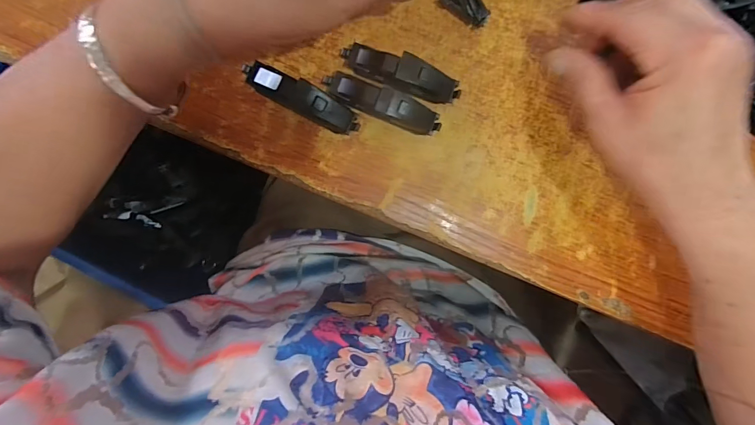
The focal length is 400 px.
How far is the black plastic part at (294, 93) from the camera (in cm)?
26.6
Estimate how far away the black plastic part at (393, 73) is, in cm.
27.0
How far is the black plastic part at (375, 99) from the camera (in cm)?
26.9
